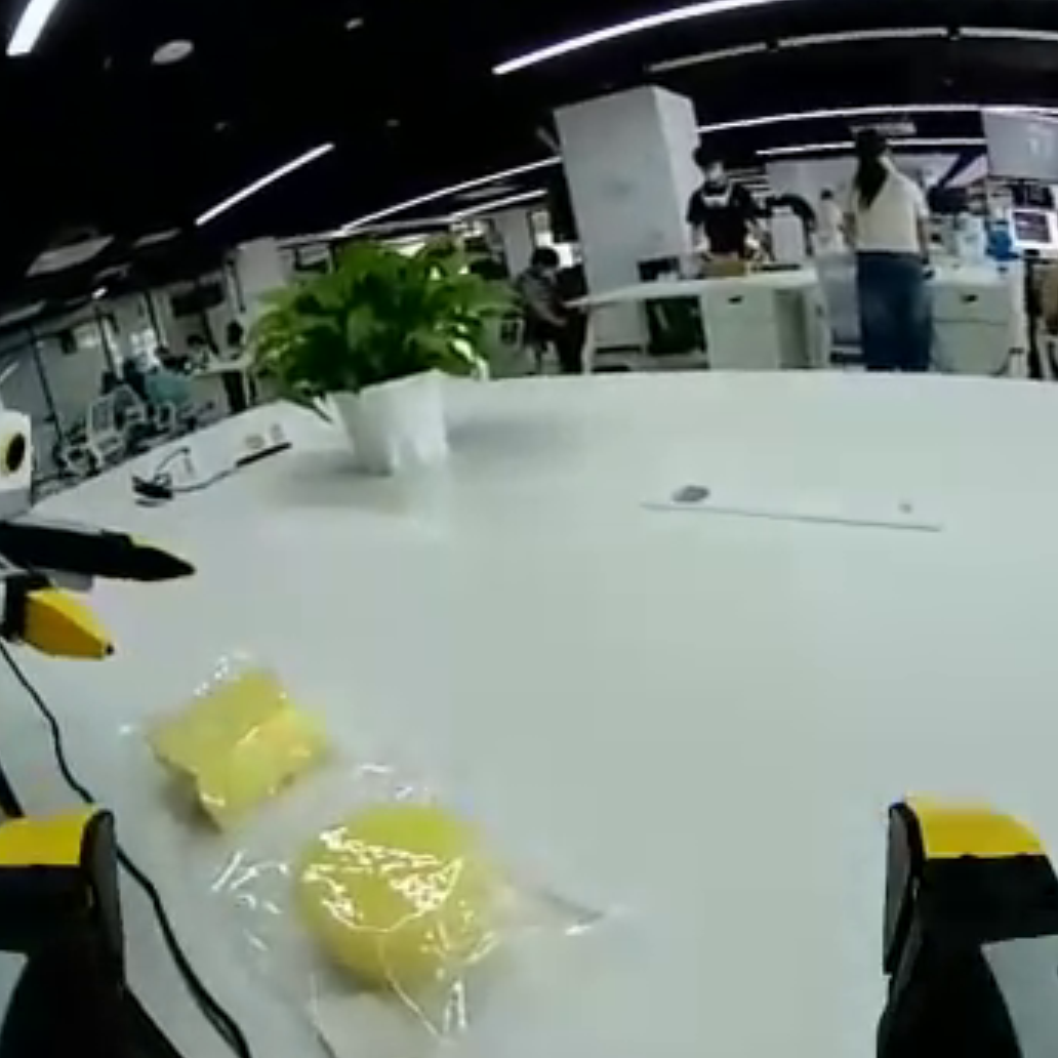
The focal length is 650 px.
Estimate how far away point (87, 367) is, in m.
5.372
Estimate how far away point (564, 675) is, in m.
0.401
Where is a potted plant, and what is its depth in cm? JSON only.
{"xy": [364, 336], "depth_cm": 76.1}
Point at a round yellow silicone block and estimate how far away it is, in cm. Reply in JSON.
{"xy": [392, 884], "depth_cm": 22.4}
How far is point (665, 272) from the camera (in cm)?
472.8
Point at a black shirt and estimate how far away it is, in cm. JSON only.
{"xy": [727, 207], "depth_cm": 376.6}
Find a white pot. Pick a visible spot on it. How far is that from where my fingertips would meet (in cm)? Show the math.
Where the fingertips would meet: pixel (556, 797), depth: about 12.8 cm
White pot: pixel (392, 419), depth: about 86.0 cm
Ahead = object depth - fingertip depth = 86.0 - 12.8 = 73.2 cm
Right of the fingertips: about -16.1 cm
Down from the fingertips: about -20.9 cm
Distance = sqrt(ahead^2 + right^2 + down^2) = sqrt(73.2^2 + (-16.1)^2 + (-20.9)^2) = 77.8 cm
